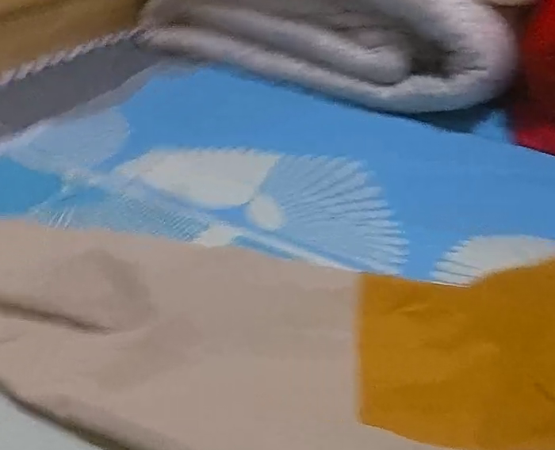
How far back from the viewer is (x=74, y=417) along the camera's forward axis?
29.0 cm

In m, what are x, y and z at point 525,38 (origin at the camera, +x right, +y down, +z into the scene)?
(0.313, -0.258, 0.704)

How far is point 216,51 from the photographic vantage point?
861 mm

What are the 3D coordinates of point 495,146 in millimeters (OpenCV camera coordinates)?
(268, -105, 704)

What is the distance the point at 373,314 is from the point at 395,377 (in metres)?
0.056

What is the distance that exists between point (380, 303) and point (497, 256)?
152 mm

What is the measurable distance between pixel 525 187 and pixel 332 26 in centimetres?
34.3

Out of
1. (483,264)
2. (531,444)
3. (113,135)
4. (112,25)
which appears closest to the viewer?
(531,444)

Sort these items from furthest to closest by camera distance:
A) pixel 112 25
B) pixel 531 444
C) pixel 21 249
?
pixel 112 25
pixel 21 249
pixel 531 444

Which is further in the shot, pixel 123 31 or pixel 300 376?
pixel 123 31

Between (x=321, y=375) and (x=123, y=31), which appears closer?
(x=321, y=375)

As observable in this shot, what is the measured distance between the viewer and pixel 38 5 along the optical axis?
2.563ft

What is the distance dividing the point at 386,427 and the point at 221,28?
0.701m

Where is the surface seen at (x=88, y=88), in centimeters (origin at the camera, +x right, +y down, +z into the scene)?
(-25.1, -18.5, 74.0)

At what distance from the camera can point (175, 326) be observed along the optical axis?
14.48 inches

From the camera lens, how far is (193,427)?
0.298 metres

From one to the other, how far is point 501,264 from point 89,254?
327 millimetres

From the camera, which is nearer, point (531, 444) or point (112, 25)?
point (531, 444)

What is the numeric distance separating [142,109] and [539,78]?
0.493 metres

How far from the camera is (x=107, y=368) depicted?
0.337 metres

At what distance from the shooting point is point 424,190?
57.3 cm

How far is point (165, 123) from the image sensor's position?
25.82 inches

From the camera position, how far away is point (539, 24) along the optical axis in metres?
0.688
